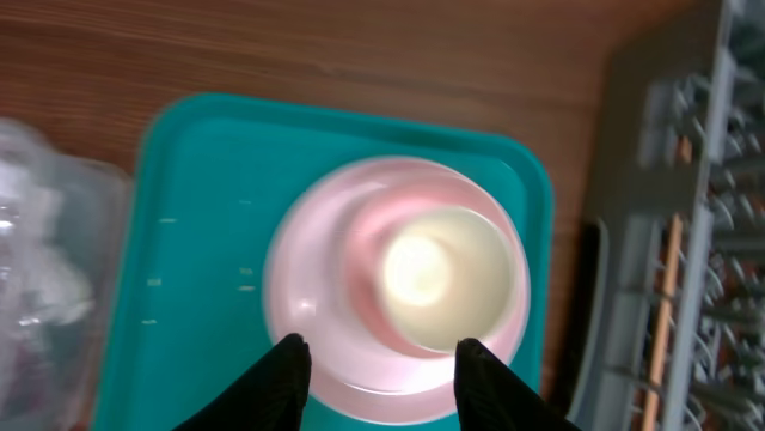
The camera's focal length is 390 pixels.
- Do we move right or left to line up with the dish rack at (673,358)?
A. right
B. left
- A. right
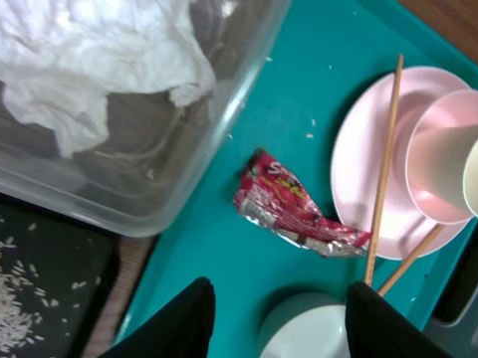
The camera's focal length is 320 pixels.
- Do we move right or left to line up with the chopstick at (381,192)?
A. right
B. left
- A. right
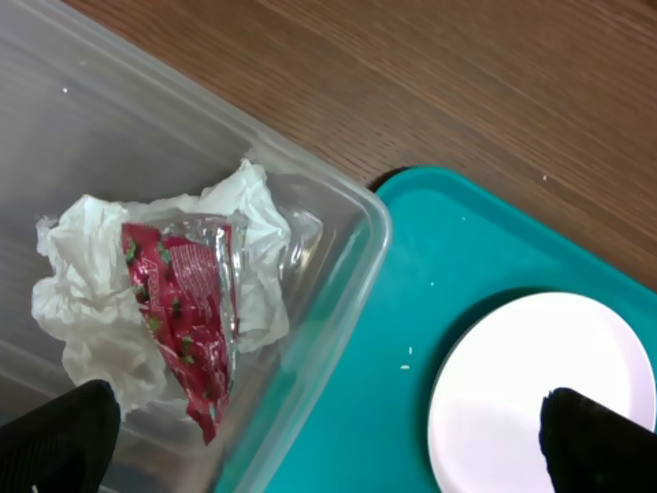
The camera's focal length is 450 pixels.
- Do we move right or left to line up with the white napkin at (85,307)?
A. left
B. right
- A. left
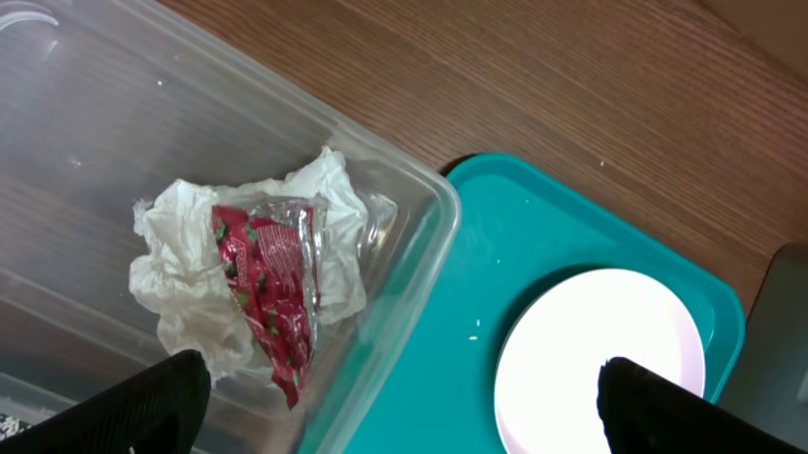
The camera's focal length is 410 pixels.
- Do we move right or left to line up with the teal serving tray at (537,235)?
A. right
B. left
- A. right
